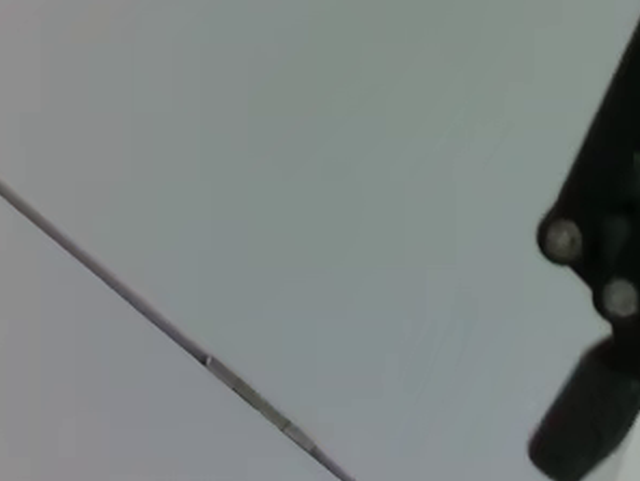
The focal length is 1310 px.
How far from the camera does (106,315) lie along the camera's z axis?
38.0 centimetres

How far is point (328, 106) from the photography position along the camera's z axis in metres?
0.436

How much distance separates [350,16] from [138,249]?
0.118 metres

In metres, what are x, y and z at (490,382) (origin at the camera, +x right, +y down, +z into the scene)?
(0.058, 0.049, 0.453)

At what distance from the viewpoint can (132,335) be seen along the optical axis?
0.383 metres

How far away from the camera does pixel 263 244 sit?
412 mm

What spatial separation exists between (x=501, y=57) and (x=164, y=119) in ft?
0.480

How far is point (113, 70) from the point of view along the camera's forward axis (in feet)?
1.298

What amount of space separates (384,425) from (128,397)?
0.089m

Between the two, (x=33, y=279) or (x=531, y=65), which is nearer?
(x=33, y=279)

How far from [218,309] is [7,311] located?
65mm

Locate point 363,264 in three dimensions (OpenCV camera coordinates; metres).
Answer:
(0.014, 0.008, 0.432)

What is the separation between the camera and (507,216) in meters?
0.473

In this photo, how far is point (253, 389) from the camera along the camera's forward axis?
40.1 cm

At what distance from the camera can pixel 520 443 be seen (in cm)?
45.5

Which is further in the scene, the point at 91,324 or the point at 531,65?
the point at 531,65

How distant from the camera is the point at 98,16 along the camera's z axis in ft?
1.299

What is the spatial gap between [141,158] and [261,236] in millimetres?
46

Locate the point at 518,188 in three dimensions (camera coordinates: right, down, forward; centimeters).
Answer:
(7.3, -1.9, 47.9)

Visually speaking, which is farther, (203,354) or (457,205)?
(457,205)

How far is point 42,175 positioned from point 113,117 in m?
0.030
